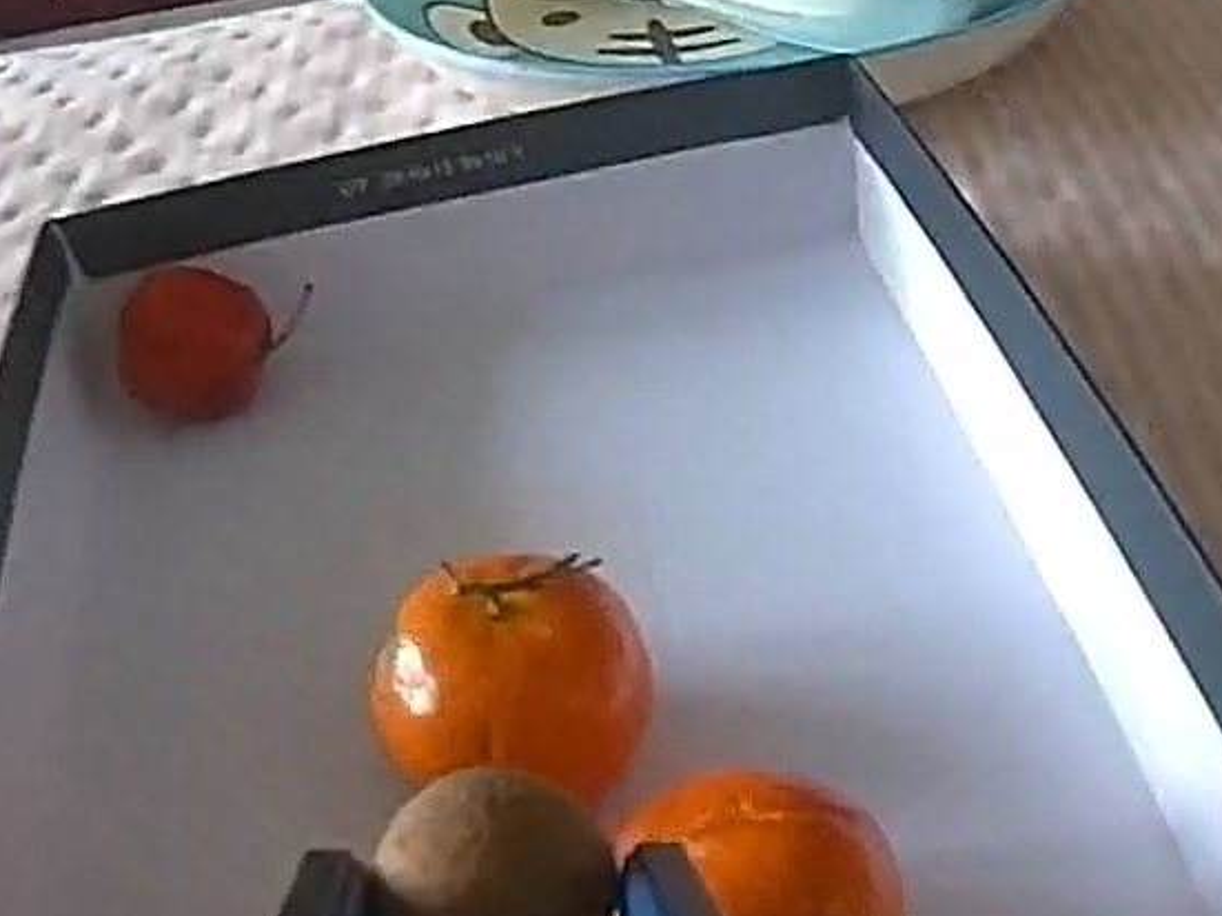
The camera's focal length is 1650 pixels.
If tape were laid horizontally from the left edge of the picture, which would it reach using less tape, the small brown round fruit located at <493, 888> or the small red fruit located at <198, 340>? Answer: the small red fruit
Swinging the camera left or right: which one points it more at the small red fruit located at <198, 340>? Answer: left
Suppose a depth-based mist overlay is applied to the picture. Which of the small brown round fruit located at <493, 888> or the small red fruit located at <198, 340> would be hidden less by the mist? Answer: the small brown round fruit
Would the horizontal pixel coordinate of the centre be smaller than that of the white-floored box located at <992, 455>? Answer: yes
